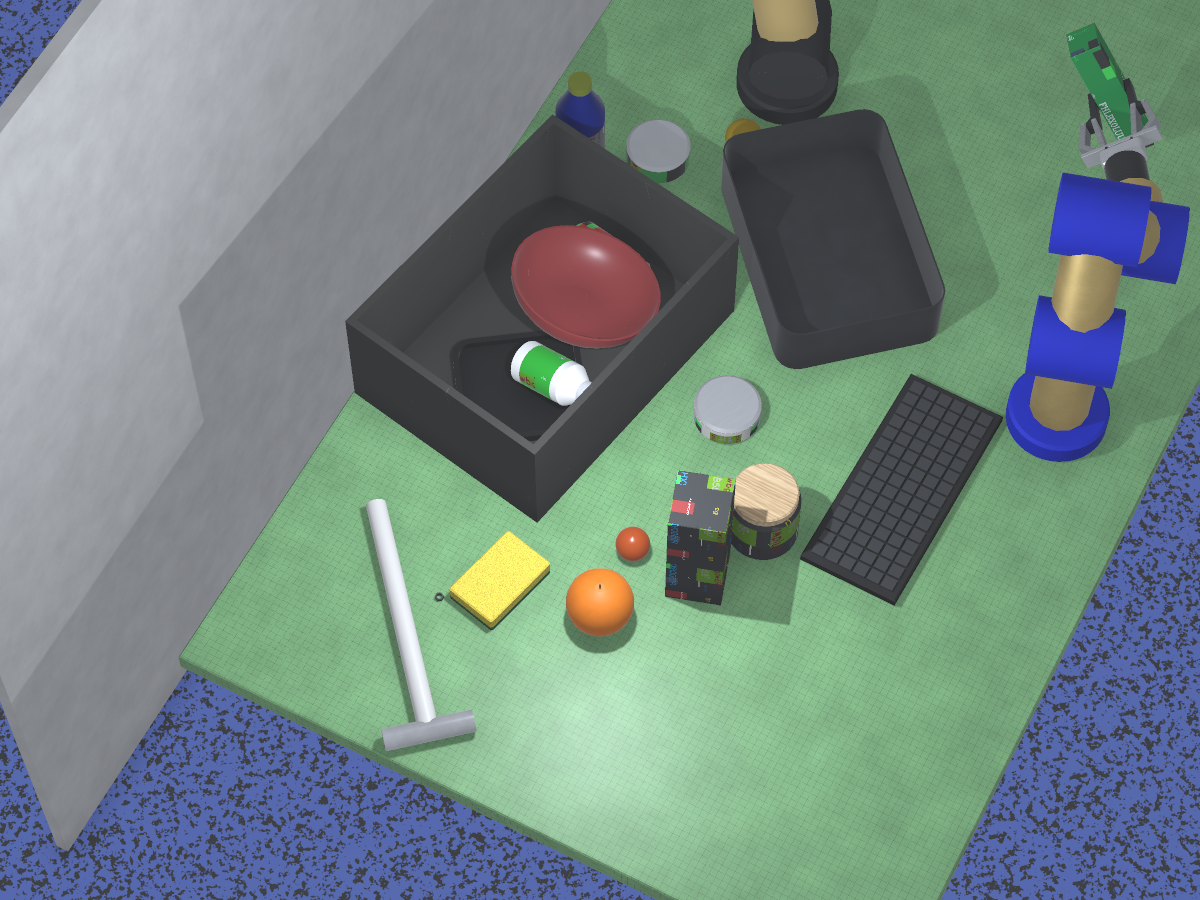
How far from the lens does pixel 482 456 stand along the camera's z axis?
3.807 meters

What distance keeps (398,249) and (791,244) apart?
1005mm

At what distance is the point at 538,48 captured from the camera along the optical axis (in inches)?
200.76

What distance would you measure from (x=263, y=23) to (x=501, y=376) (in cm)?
55.8

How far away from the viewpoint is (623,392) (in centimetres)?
382.9

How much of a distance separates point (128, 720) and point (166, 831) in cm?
17.7

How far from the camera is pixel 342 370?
4.871 meters

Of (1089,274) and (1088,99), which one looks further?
(1088,99)

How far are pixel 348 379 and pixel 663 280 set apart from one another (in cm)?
102.3

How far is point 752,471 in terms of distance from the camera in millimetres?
3766

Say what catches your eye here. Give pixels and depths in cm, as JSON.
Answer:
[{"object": "bowl", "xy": [584, 286], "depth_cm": 391.7}]

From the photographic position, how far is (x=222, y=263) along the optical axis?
4227 mm

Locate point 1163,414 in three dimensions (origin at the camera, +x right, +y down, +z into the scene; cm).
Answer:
(71.3, -4.5, 392.1)

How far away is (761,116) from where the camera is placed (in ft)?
13.588

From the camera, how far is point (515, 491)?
3.817m

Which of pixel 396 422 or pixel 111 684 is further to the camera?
pixel 111 684

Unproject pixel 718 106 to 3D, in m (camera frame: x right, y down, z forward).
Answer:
(0.159, -0.461, 4.161)

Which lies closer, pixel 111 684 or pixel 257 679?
pixel 257 679
